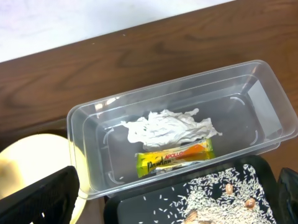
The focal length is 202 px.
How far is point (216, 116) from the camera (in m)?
0.395
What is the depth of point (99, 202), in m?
0.341
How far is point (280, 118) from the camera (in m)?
0.308
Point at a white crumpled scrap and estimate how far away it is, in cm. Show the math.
Location: (168, 127)
Opposite edges: (166, 109), (175, 146)
Apparent size = sqrt((175 - 166)**2 + (146 - 109)**2) = 38 px
Actual size ~ 7.1 cm
Depth = focal length * actual size / apparent size = 202 * 7.1 / 38 = 37.7 cm
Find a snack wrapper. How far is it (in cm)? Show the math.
Location: (175, 156)
Opposite edges: (136, 166), (211, 148)
Apparent size = sqrt((211 - 136)**2 + (166 - 148)**2) = 77 px
Actual size ~ 13.4 cm
Depth = focal length * actual size / apparent size = 202 * 13.4 / 77 = 35.2 cm
